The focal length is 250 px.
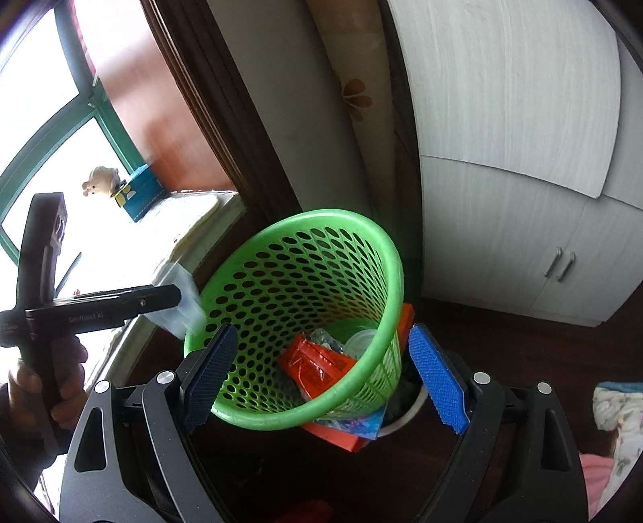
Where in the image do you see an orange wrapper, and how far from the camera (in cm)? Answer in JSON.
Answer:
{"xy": [318, 366], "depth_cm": 34.3}

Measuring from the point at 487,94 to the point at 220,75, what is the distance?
37.2 centimetres

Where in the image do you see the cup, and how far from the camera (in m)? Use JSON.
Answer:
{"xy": [190, 311], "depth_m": 0.196}

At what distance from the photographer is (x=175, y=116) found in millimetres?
262

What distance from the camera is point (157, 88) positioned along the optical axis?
0.226m

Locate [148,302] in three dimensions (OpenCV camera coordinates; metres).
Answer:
(-0.130, 0.032, 0.148)

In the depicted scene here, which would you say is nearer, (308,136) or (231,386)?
(231,386)

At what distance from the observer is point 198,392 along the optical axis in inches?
2.70

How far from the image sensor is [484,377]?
65 mm

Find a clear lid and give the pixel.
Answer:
(362, 342)

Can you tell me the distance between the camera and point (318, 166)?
1.604ft

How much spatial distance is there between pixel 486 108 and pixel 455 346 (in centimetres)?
60.7

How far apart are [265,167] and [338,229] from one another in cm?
15.6

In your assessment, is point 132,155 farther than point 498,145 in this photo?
Yes

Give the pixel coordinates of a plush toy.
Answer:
(101, 185)

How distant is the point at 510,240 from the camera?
414mm

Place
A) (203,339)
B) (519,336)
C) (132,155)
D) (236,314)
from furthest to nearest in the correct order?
(132,155) → (519,336) → (236,314) → (203,339)

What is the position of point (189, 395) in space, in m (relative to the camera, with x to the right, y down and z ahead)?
(-0.044, 0.044, 0.063)

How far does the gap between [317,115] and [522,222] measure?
1.532 ft

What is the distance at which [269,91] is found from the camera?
1.055ft

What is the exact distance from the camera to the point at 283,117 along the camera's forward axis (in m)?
0.367
